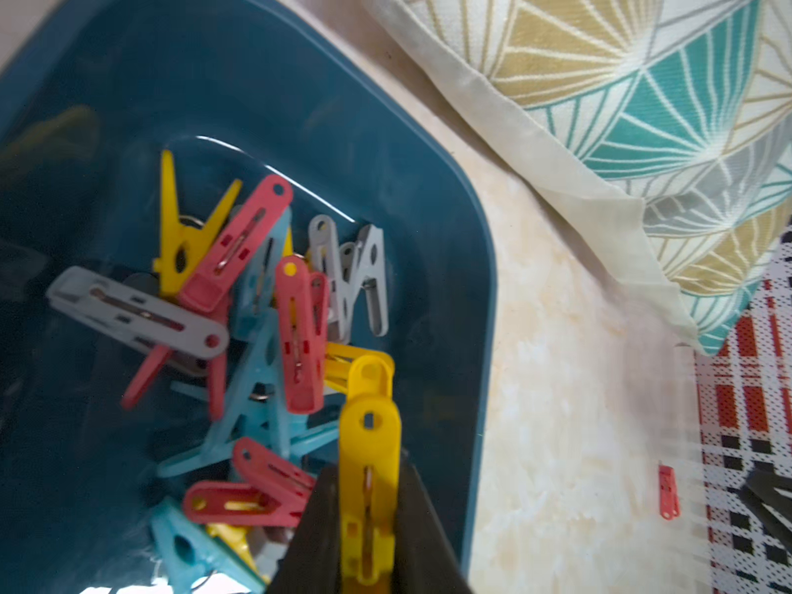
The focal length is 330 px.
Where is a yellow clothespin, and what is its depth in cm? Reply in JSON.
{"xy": [371, 427], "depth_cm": 7.2}
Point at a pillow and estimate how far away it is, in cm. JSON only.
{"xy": [648, 106], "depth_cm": 16.7}
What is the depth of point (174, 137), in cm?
13.6
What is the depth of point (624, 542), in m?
0.341
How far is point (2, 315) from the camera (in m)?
0.094
